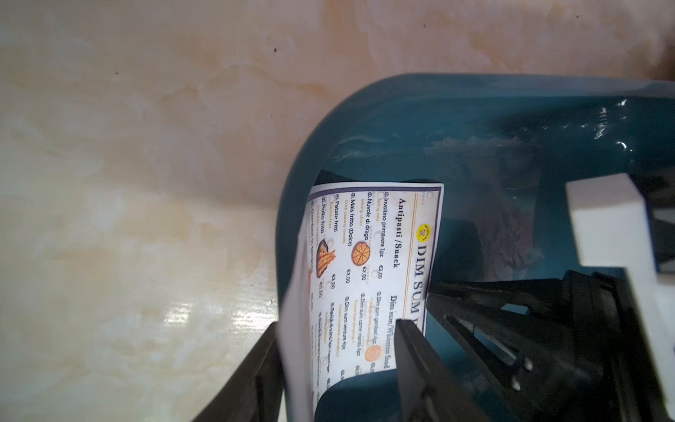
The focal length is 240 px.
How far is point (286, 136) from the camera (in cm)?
13.3
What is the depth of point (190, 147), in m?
0.12
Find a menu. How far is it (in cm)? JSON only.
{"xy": [371, 230], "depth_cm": 15.8}
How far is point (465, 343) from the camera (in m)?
0.17
